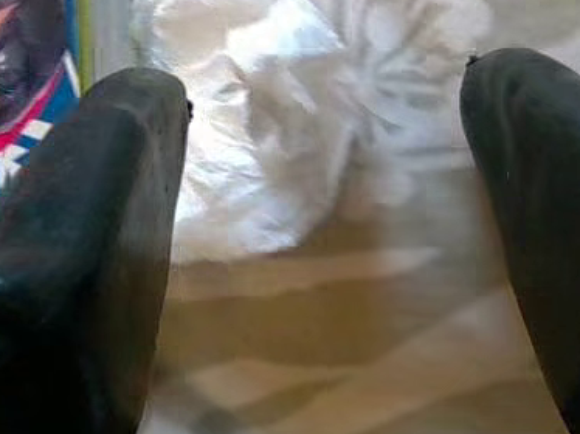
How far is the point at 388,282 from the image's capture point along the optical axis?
125 millimetres

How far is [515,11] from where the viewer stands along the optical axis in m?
0.108

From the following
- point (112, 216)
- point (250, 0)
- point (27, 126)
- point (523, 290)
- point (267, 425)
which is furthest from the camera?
point (267, 425)

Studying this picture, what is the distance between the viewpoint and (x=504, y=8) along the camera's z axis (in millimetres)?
108

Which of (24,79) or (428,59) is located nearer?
(428,59)

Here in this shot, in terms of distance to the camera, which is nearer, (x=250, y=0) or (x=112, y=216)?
(x=112, y=216)

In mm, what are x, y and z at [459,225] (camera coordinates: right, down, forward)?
(32, 2, 115)

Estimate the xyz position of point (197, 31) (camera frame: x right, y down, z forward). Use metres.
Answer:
(-0.018, -0.036, 0.118)

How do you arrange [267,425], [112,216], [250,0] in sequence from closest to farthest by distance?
[112,216] < [250,0] < [267,425]

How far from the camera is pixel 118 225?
61 mm

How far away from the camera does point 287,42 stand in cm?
10.4

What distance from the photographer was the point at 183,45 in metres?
0.120

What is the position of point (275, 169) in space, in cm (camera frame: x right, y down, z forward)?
(-0.3, -0.9, 11.4)

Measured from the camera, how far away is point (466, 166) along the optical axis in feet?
0.372

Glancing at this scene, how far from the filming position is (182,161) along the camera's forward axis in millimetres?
99

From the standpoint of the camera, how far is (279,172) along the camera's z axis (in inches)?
4.48

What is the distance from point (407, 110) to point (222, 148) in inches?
1.38

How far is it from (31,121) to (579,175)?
11.1 centimetres

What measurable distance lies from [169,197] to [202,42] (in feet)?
0.134

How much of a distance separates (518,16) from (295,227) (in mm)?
56

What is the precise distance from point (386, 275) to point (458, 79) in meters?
0.041

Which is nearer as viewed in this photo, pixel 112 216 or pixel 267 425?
pixel 112 216

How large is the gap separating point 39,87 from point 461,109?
0.087 metres
